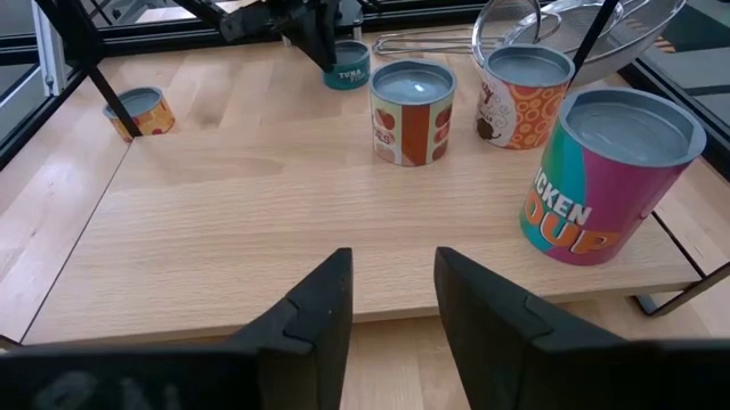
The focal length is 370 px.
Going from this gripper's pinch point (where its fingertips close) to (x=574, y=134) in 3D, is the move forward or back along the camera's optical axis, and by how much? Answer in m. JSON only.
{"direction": "forward", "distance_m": 0.073}

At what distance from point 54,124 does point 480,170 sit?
0.52 metres

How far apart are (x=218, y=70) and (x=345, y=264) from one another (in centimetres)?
52.2

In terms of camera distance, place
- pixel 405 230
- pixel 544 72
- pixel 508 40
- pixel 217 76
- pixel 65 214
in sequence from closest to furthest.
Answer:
pixel 405 230 → pixel 544 72 → pixel 65 214 → pixel 508 40 → pixel 217 76

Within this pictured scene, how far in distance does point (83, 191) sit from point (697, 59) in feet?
9.16

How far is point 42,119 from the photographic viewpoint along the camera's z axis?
0.47m

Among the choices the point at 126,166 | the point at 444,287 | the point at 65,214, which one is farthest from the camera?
the point at 65,214

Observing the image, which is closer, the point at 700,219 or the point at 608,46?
the point at 700,219

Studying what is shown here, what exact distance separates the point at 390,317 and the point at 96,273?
198 millimetres

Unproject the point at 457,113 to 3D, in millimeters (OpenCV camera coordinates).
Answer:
(86, -86, 342)

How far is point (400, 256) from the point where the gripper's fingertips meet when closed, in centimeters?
13.4

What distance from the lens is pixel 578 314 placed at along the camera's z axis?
0.829 feet

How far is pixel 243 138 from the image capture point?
1.108 ft

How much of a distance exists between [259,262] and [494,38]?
374 mm

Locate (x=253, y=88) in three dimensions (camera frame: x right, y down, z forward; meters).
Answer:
(-0.145, -0.155, 0.483)

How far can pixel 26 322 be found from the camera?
0.901 feet

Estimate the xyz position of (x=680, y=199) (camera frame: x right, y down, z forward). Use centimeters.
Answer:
(27.1, -0.6, 31.5)

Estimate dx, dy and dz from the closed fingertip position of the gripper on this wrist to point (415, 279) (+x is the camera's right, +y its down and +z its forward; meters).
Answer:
(0.021, 0.027, 0.121)

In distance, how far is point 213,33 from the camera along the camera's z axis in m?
0.56

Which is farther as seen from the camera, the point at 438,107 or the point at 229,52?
the point at 229,52

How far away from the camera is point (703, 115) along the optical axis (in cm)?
35.8

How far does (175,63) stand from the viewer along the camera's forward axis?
1.796 feet

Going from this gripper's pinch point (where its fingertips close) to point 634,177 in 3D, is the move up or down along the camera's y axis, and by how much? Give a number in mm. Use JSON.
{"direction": "up", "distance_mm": 33}

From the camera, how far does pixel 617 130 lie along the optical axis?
0.19 metres

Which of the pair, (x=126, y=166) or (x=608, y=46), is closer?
(x=126, y=166)

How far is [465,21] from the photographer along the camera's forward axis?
57.9 cm

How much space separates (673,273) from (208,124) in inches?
17.64
